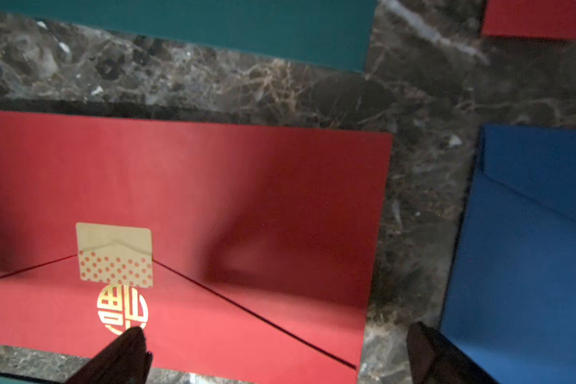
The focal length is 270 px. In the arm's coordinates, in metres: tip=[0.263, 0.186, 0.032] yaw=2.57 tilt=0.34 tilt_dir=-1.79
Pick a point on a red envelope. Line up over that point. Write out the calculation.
Red envelope: pixel (258, 203)
Going straight down, the gripper lands at: (284, 305)
Offset right in the picture ≈ -0.011 m
Offset up in the picture ≈ 0.042 m
Picture right, in the arm's axes = (cos(yaw), sin(yaw)) = (cos(2.57), sin(2.57)) = (-0.841, 0.541)
Picture up, in the arm's axes = (-sin(yaw), cos(yaw)) = (-0.541, -0.841)
Move = offset right × picture right + offset up × picture up = -0.011 × (-0.841, 0.541) + 0.042 × (-0.541, -0.841) = (-0.013, -0.041) m
Target = tip + move = (0.263, 0.186) + (-0.013, -0.041) = (0.250, 0.145) m
Length of the move = √((-0.013)² + (-0.041)²) = 0.043 m
Lined up to begin with (within 0.02 m)? 0.043 ≥ 0.02, so no
